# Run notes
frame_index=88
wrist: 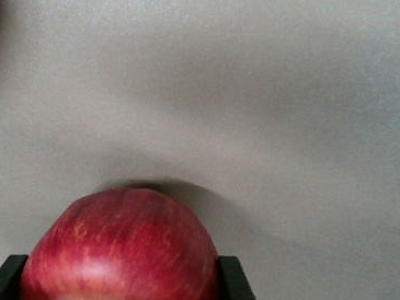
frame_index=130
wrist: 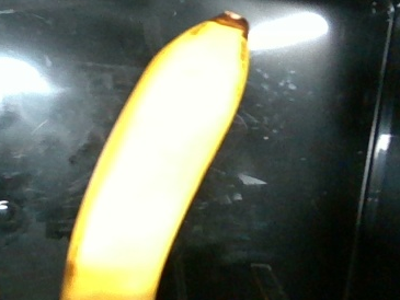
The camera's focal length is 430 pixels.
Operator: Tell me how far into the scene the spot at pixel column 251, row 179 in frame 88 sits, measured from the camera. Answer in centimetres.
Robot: 17.6 cm
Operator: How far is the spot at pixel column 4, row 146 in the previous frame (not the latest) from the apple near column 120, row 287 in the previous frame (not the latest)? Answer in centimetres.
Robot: 9.1 cm
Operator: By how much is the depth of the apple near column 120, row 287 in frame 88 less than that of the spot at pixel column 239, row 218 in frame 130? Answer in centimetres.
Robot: 5.7 cm
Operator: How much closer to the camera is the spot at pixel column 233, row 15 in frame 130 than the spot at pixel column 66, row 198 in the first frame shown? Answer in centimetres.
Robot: 3.5 cm
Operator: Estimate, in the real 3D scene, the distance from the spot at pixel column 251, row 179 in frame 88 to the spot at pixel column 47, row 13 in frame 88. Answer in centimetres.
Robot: 10.5 cm
